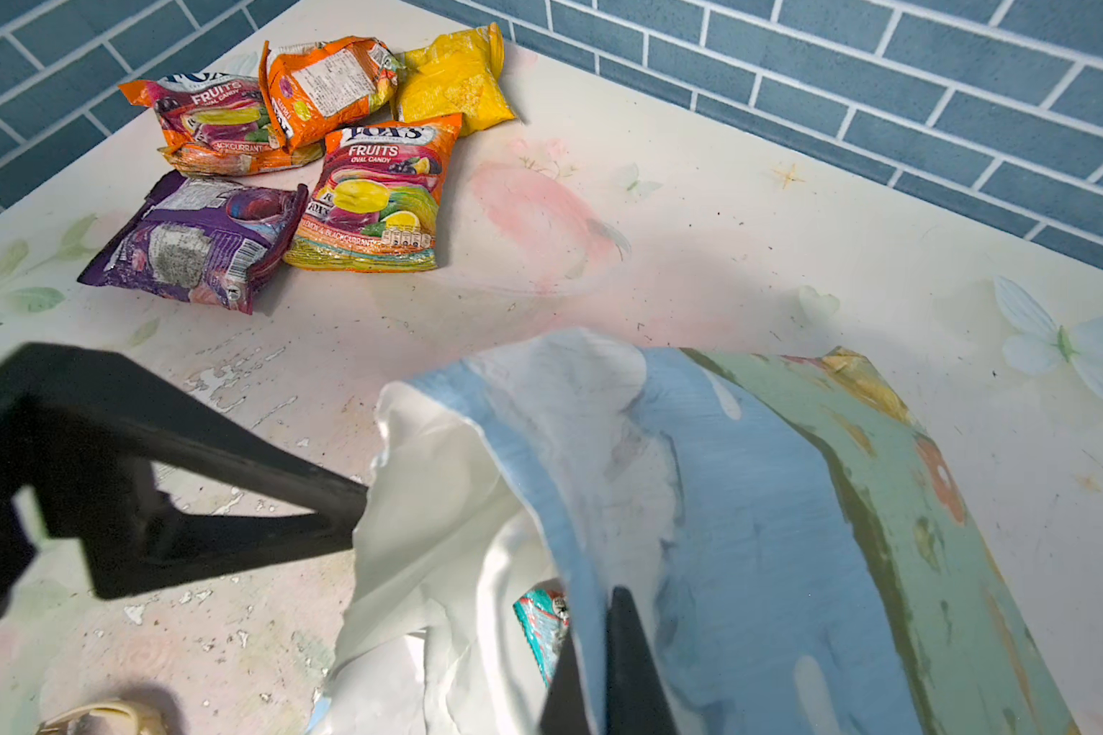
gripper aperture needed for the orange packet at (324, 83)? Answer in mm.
roughly 82 mm

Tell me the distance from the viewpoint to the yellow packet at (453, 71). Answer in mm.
493 mm.

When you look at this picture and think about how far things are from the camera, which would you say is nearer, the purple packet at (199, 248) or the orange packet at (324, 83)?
The purple packet is in front.

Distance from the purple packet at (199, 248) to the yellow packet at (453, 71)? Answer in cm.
Roughly 27.5 cm.

